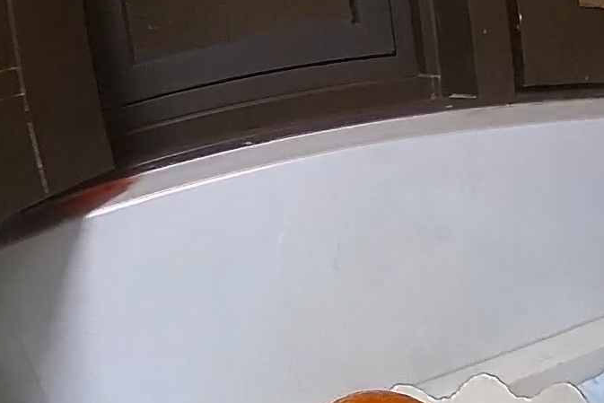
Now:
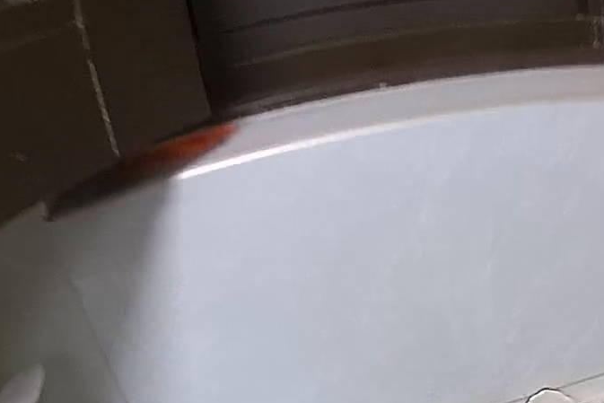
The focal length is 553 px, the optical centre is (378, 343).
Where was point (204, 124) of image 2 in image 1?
[109, 176]
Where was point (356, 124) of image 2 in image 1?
[224, 171]
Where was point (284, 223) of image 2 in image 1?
[171, 250]
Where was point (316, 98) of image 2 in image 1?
[196, 154]
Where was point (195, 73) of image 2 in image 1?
[103, 134]
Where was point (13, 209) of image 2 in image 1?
out of view
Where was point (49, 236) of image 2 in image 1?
out of view
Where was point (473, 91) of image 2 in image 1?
[318, 141]
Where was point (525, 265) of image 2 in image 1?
[367, 277]
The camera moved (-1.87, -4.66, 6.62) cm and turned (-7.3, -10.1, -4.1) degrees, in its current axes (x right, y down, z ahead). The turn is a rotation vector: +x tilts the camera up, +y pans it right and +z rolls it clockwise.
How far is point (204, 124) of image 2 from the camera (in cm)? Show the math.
In image 1: (109, 176)
Lens distortion: too large to triangulate
Depth by eye: about 26.8 cm
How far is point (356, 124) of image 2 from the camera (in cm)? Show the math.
In image 1: (224, 171)
Lens distortion: too large to triangulate
Depth by eye: about 24.4 cm
